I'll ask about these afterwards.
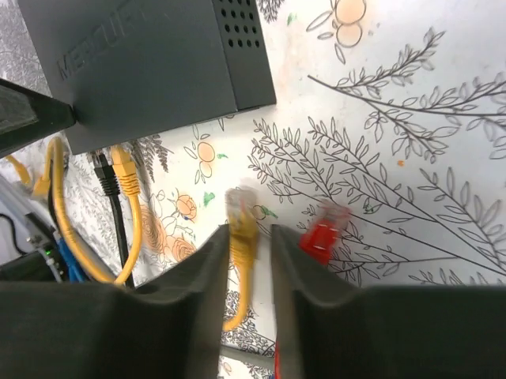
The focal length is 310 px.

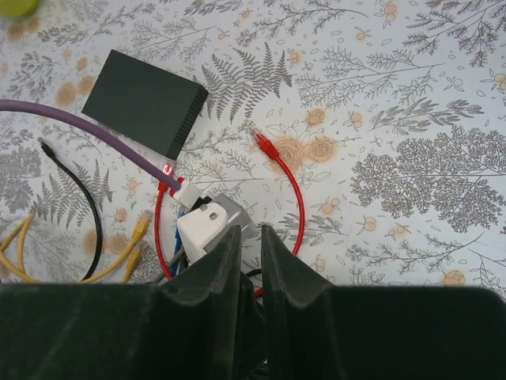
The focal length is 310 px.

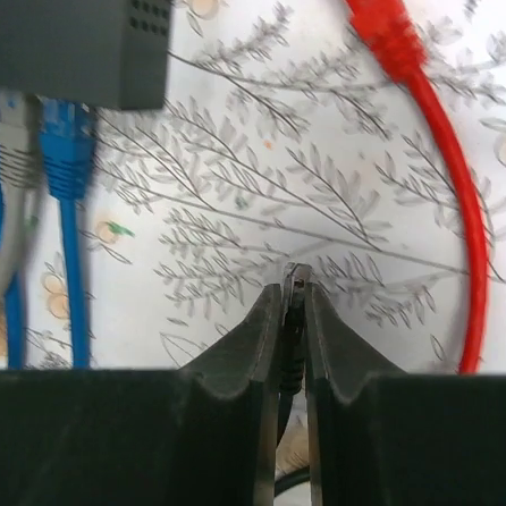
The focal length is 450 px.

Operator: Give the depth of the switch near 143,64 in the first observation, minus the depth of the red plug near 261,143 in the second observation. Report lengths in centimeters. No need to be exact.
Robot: -24 centimeters
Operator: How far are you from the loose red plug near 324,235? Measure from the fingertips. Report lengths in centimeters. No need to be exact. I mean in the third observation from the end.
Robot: 4 centimeters
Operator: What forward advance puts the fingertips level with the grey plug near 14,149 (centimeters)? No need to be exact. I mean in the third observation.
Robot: 3 centimeters
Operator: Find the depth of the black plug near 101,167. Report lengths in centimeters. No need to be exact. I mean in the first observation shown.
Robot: 21 centimeters
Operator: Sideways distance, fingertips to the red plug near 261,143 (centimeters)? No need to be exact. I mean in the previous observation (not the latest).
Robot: right: 1 centimeter
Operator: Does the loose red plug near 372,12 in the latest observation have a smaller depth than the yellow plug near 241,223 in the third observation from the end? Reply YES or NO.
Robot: YES
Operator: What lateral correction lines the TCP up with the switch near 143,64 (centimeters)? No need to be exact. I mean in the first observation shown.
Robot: left: 5 centimeters
